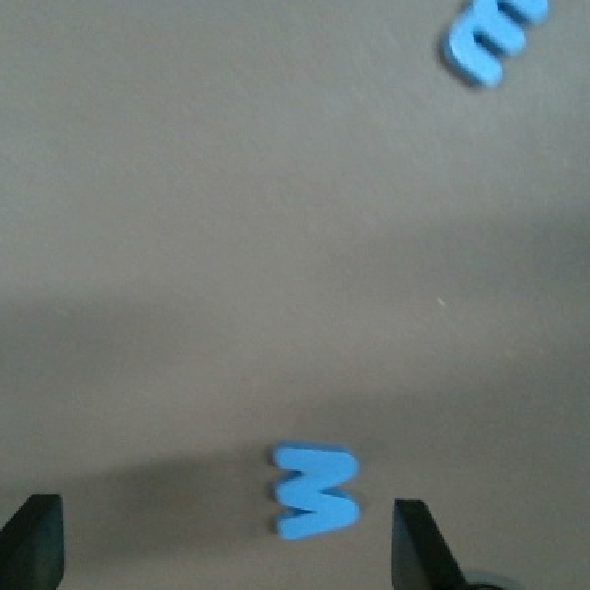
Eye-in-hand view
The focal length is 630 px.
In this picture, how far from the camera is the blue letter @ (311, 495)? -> 24.2 cm.
